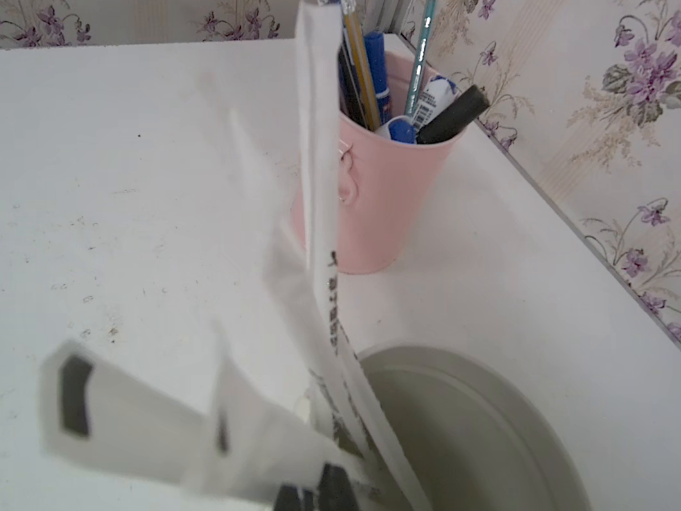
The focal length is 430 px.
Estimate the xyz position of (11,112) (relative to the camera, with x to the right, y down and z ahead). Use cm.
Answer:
(-26.3, -10.7, 32.2)

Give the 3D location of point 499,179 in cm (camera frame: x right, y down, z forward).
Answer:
(15.5, -7.1, 44.1)

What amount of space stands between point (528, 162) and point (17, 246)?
481 millimetres

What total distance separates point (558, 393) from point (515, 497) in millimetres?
163

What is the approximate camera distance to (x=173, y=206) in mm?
313

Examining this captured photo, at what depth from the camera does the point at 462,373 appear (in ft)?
0.563

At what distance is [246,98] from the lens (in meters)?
0.412

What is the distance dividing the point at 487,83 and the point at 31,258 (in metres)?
0.489

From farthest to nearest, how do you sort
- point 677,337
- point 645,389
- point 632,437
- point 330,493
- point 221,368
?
point 677,337, point 645,389, point 632,437, point 221,368, point 330,493

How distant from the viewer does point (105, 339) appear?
0.802ft

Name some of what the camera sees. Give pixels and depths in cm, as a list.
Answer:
- storage container (520, 427): 16.7 cm

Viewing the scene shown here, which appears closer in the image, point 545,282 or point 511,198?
point 545,282

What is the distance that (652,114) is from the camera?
1.279 feet

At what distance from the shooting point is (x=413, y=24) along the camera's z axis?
0.597 m

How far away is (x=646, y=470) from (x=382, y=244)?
0.702 feet

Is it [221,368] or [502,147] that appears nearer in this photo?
[221,368]

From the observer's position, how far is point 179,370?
24.7cm

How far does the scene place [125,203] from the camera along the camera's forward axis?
303mm
